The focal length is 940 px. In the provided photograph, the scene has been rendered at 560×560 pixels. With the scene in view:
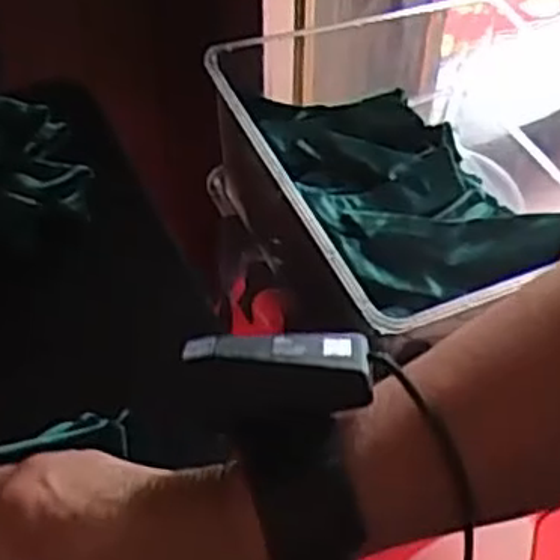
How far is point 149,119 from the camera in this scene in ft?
3.523

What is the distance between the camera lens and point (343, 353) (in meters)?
0.360

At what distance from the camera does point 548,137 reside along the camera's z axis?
1608mm

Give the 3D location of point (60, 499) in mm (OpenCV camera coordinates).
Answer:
(-79, 79, 351)

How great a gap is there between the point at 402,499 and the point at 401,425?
0.028 meters

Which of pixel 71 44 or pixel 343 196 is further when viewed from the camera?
pixel 71 44

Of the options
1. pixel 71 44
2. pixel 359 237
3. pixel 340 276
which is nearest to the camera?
pixel 340 276

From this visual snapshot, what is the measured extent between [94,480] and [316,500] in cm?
8.4

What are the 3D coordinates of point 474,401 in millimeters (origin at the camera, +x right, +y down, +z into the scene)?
(74, 46, 360)

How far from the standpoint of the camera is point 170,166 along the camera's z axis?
1.122m

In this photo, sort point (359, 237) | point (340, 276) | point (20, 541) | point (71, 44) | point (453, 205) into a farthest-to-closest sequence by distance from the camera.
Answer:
point (71, 44), point (453, 205), point (359, 237), point (340, 276), point (20, 541)

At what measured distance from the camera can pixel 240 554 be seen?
1.164 ft

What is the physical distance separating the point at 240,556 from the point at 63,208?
1.056 ft

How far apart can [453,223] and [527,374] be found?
0.409 metres

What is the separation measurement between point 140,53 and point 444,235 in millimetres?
446

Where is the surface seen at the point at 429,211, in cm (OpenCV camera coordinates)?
(12.4, -5.7, 77.7)

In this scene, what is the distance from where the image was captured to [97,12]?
0.957 meters

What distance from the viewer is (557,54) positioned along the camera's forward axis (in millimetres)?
1767

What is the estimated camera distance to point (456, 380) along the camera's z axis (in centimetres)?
36.0

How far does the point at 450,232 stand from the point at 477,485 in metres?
0.395

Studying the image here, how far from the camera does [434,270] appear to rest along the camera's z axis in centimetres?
70.8

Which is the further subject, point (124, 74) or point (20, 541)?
point (124, 74)

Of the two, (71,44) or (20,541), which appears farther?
(71,44)
